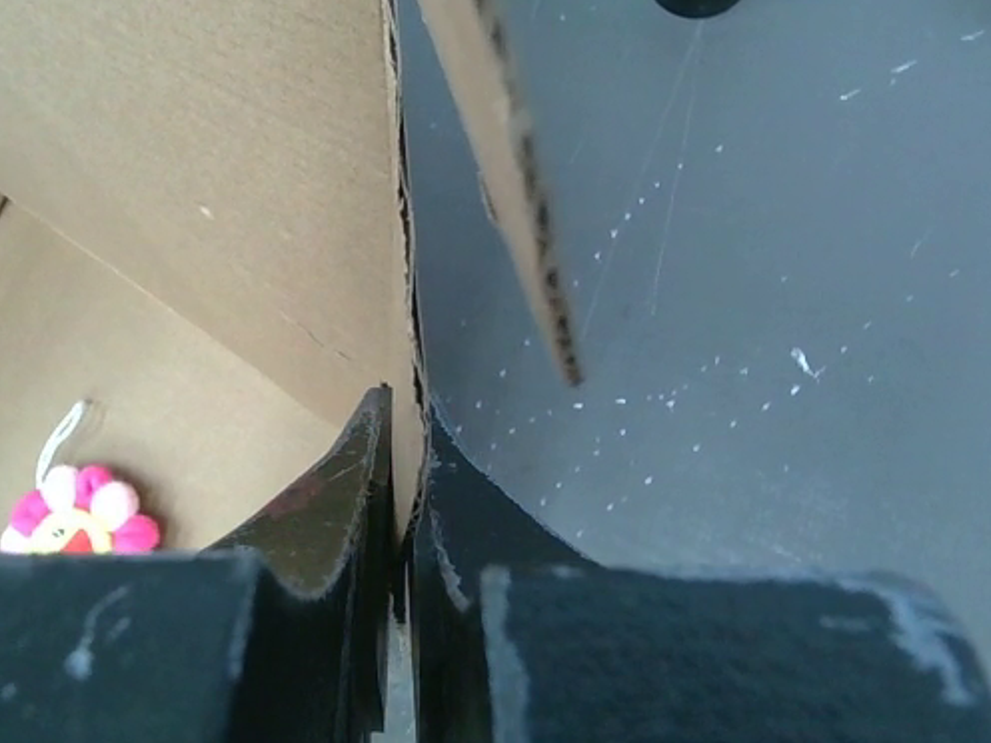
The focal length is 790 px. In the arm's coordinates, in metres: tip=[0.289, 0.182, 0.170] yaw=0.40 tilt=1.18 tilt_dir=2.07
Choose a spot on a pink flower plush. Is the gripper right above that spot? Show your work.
Pink flower plush: at (84, 512)
Going straight down, the gripper lands at: (502, 468)
Error right in the image ≈ -0.163 m
Error up in the image ≈ -0.017 m
Image right, in the arm's axes = (cos(yaw), sin(yaw)) = (cos(0.40), sin(0.40)) = (0.921, 0.389)
Image up, in the arm's axes = (-sin(yaw), cos(yaw)) = (-0.389, 0.921)
Move = error right · image right + error up · image up = -0.163 · (0.921, 0.389) + (-0.017) · (-0.389, 0.921) = (-0.144, -0.079) m
Goal = tip + move = (0.289, 0.182) + (-0.144, -0.079) = (0.145, 0.103) m
Length of the move = √((-0.144)² + (-0.079)²) = 0.164 m
Lined up (within 0.02 m)? 0.164 ≥ 0.02, so no
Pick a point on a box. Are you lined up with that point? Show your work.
Box: at (110, 26)
Going straight down, the gripper lands at: (502, 468)
Error right in the image ≈ -0.053 m
Error up in the image ≈ 0.071 m
Image right, in the arm's axes = (cos(yaw), sin(yaw)) = (cos(0.40), sin(0.40)) = (0.921, 0.389)
Image up, in the arm's axes = (-sin(yaw), cos(yaw)) = (-0.389, 0.921)
Move = error right · image right + error up · image up = -0.053 · (0.921, 0.389) + 0.071 · (-0.389, 0.921) = (-0.076, 0.045) m
Goal = tip + move = (0.289, 0.182) + (-0.076, 0.045) = (0.213, 0.227) m
Length of the move = √((-0.076)² + 0.045²) = 0.088 m
Lined up (within 0.02 m)? 0.088 ≥ 0.02, so no
